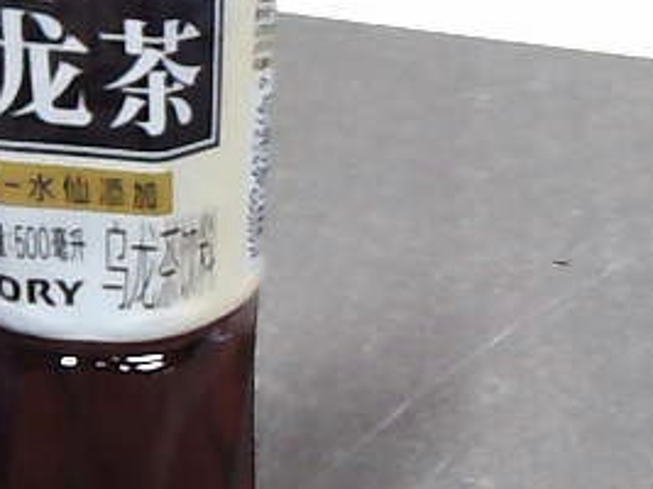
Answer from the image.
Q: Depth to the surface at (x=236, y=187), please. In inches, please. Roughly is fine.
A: 7 inches
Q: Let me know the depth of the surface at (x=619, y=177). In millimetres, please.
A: 522 millimetres
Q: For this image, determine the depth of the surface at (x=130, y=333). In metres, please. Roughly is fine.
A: 0.19 metres
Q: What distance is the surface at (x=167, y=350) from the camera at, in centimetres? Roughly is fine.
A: 20 centimetres
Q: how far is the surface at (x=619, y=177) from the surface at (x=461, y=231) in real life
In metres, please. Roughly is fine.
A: 0.11 metres
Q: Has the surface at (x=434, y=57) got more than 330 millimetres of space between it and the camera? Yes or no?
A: yes
